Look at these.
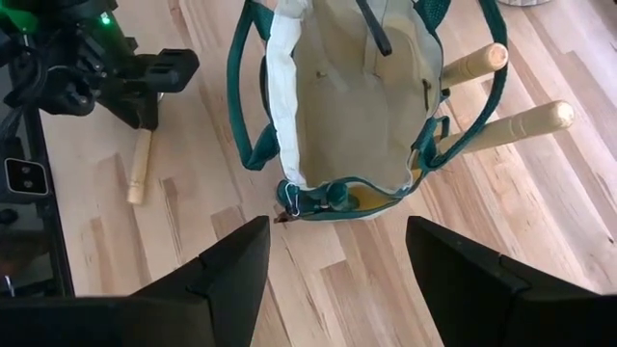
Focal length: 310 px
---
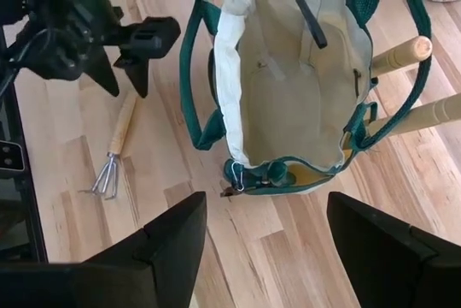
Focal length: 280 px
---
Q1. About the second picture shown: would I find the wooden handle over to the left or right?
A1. right

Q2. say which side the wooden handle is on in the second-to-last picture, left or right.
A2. right

